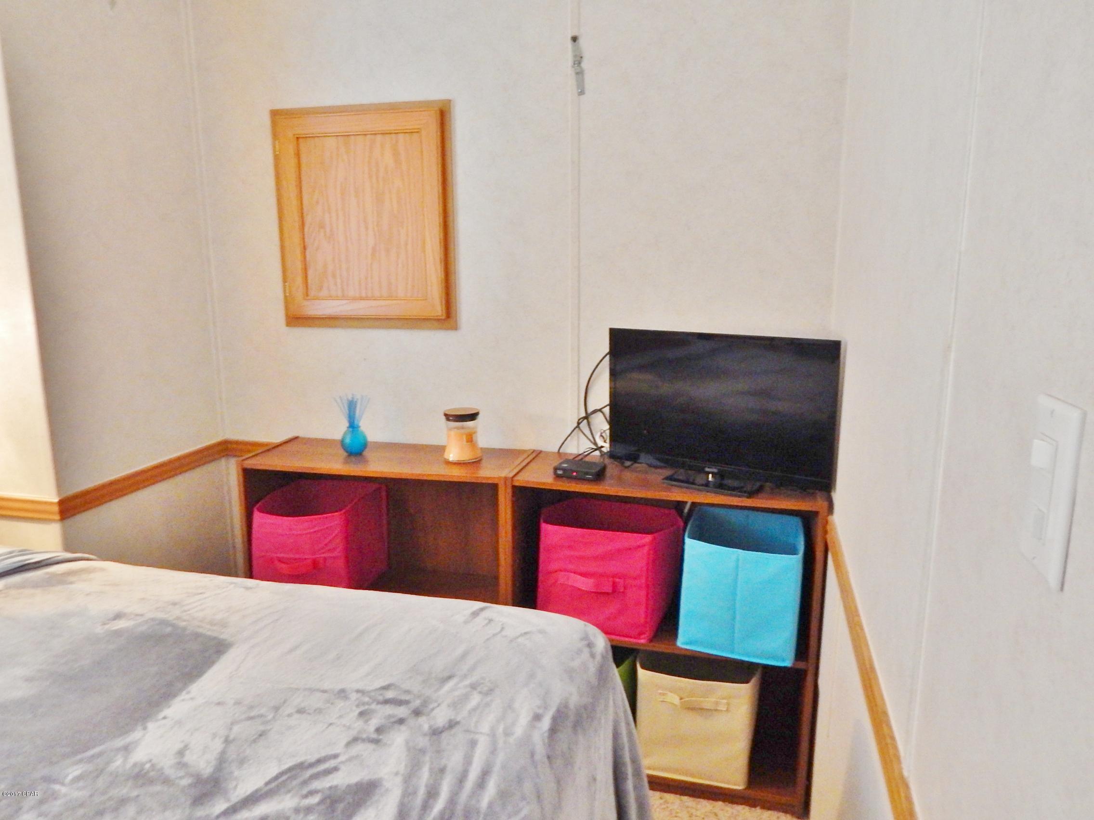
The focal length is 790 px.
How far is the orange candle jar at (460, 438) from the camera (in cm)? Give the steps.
Opposite edges: (463, 407), (463, 462)
Physical size ≈ 14.9 cm
Apparent size = 462 − 407 = 55 px
Distance from the camera = focal length × physical size ÷ apparent size = 790 × 14.9 ÷ 55 = 214.0 cm
